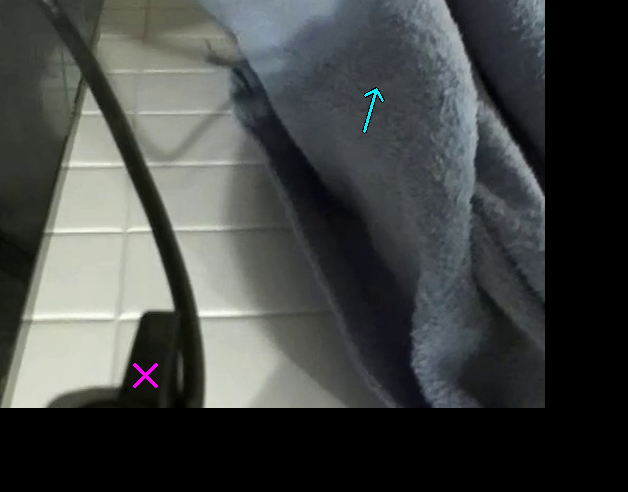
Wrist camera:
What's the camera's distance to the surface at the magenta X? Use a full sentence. The distance between the lens and the surface at the magenta X is 126 mm.
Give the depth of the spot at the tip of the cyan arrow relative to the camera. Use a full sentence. Seen from the camera, the spot at the tip of the cyan arrow lies at a depth of 359 mm.
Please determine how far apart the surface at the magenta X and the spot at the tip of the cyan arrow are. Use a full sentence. Measured in 3D, the distance from the surface at the magenta X to the spot at the tip of the cyan arrow is 256 mm.
